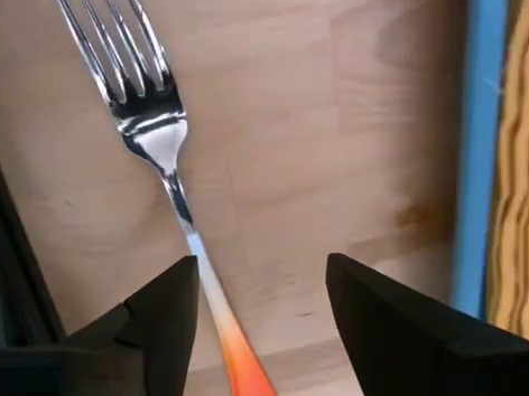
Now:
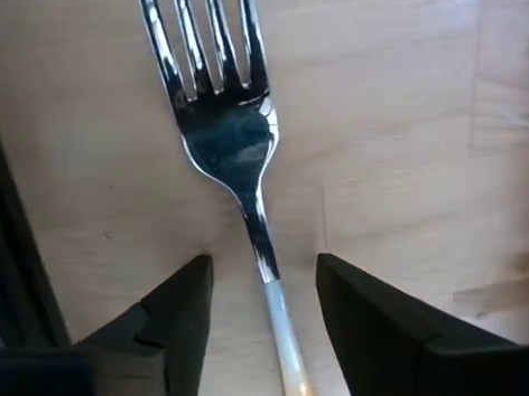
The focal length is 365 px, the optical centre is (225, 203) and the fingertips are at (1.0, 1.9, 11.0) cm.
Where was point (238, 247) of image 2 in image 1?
[168, 212]
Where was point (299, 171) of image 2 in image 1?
[210, 151]
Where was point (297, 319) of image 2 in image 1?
[219, 270]
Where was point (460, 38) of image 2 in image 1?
[320, 48]
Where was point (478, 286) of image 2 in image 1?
[368, 239]
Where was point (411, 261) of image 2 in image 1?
[310, 219]
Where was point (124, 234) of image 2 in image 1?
[82, 201]
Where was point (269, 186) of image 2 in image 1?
[186, 164]
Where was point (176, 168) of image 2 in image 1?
[117, 152]
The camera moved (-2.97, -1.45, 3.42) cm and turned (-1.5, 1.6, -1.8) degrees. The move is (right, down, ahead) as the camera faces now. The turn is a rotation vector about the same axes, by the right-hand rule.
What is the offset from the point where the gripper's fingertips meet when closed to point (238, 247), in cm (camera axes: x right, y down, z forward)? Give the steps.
In image 1: (168, 212)
Lens distortion: small
Without the rotation = (168, 212) rotated by (1.5, -1.6, 1.8) degrees = (157, 201)
Parallax in x = 157 − 238 = -81 px
Pixels from centre = 157 − 225 = -68 px
Depth = (focal length × move right − pixels from centre × move ahead) ÷ parallax = (365 × (-2.97) − (-68) × 3.42) ÷ (-81) = (-1084.05 − (-232.56)) ÷ (-81) = -851.49 ÷ (-81) = 10.5 cm
Right of the camera = (x − centre x) × depth ÷ focal length = (238 − 225) × 10.5 ÷ 365 = 0.4 cm
Down from the camera = (y − centre y) × depth ÷ focal length = (247 − 203) × 10.5 ÷ 365 = 1.3 cm
From the fingertips = (right, down, depth) − fingertips = (0.4, 1.3, 10.5) − (1.0, 1.9, 11.0) = (-0.6, -0.6, -0.5) cm
Between the fingers? yes
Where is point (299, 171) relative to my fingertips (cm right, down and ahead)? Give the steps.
In image 1: (210, 151)
Lens distortion: small
Without the rotation = (210, 151) rotated by (1.5, -1.6, 1.8) degrees = (201, 141)
Parallax in x = 201 − 299 = -98 px
Pixels from centre = 201 − 225 = -24 px
Depth = (focal length × move right − pixels from centre × move ahead) ÷ parallax = (365 × (-2.97) − (-24) × 3.42) ÷ (-98) = (-1084.05 − (-82.08)) ÷ (-98) = -1001.97 ÷ (-98) = 10.2 cm
Right of the camera = (x − centre x) × depth ÷ focal length = (299 − 225) × 10.2 ÷ 365 = 2.1 cm
Down from the camera = (y − centre y) × depth ÷ focal length = (171 − 203) × 10.2 ÷ 365 = -0.9 cm
From the fingertips = (right, down, depth) − fingertips = (2.1, -0.9, 10.2) − (1.0, 1.9, 11.0) = (1.1, -2.8, -0.8) cm
Between the fingers? no
